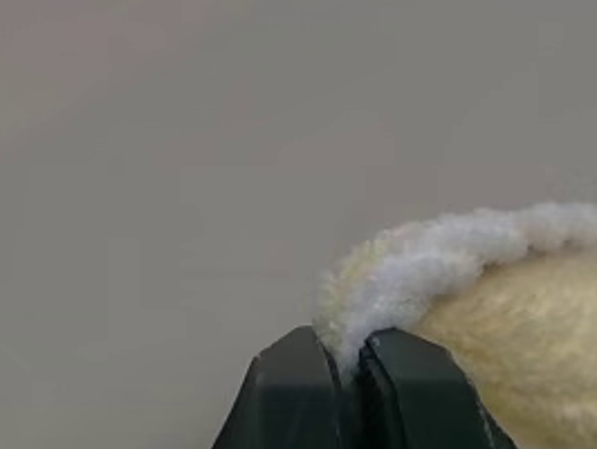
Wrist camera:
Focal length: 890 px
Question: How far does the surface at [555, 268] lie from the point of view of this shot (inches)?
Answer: 4 inches

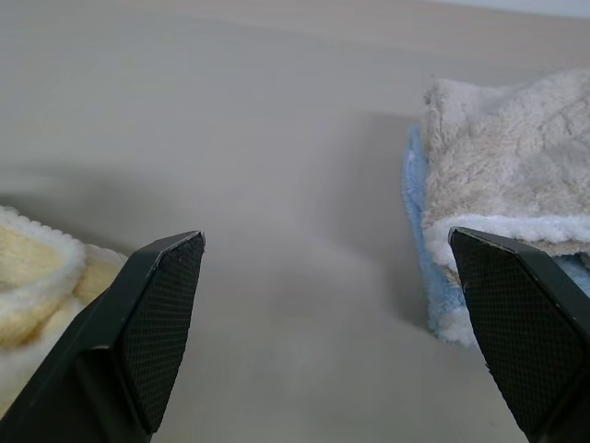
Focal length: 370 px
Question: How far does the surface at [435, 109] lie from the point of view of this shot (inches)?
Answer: 8 inches

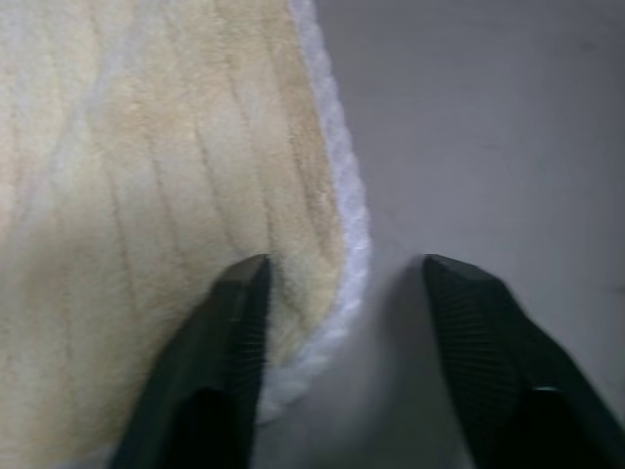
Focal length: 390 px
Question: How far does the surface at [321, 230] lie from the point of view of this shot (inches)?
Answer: 4 inches

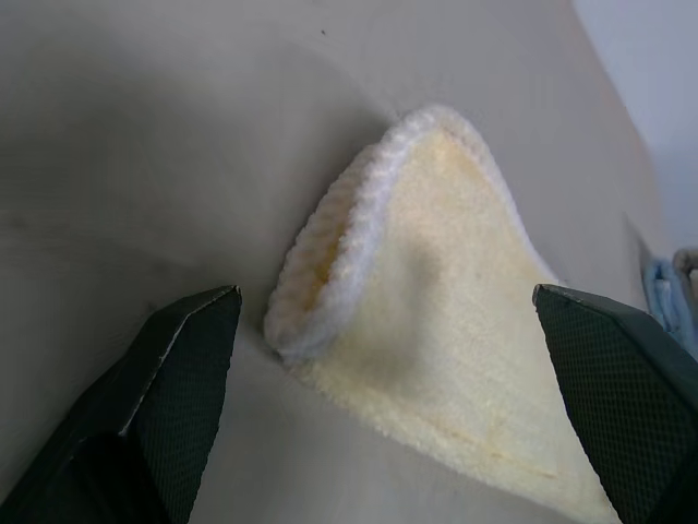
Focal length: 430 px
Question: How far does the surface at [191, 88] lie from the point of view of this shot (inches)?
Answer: 4 inches

